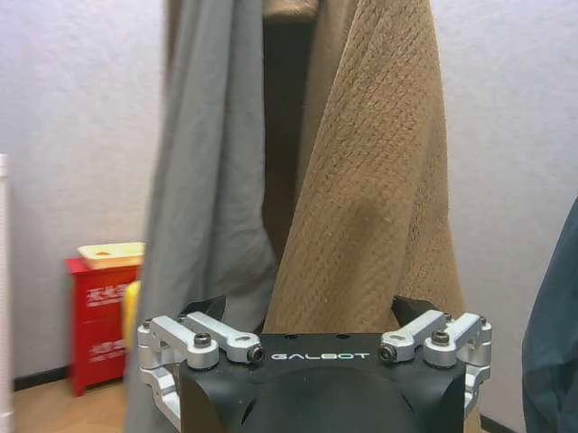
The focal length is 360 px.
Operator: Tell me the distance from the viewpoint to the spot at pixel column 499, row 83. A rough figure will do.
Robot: ~1022 mm
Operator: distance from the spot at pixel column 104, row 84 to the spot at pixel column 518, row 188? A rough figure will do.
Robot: ~1389 mm
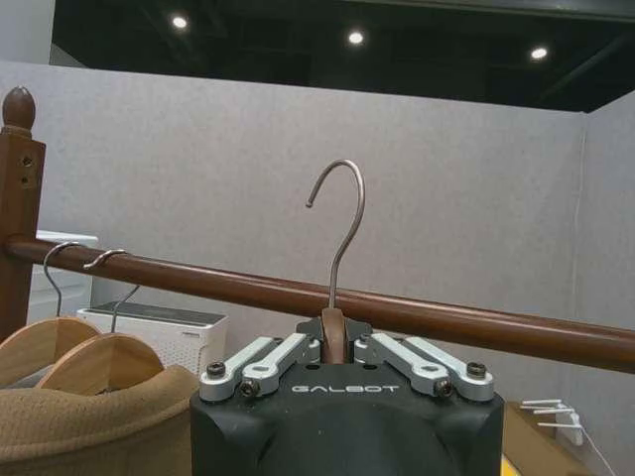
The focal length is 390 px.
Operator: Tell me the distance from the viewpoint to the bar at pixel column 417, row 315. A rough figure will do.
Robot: ~254 mm
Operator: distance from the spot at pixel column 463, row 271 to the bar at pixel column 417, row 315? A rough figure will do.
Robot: ~1731 mm
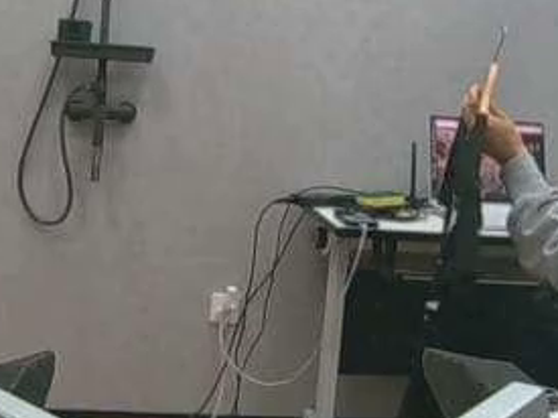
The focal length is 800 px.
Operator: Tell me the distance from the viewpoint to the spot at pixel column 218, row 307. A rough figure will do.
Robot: ~2316 mm
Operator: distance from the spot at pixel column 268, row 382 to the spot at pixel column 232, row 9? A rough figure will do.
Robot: ~1082 mm
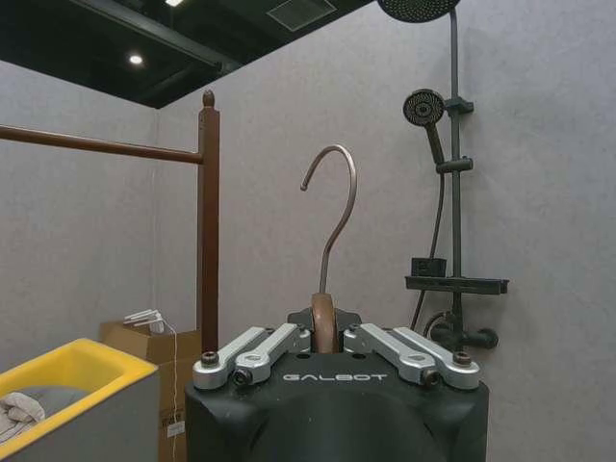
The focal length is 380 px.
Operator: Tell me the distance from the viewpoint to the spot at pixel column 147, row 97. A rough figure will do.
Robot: ~4983 mm
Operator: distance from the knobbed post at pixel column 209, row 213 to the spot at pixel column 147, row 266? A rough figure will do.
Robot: ~1798 mm
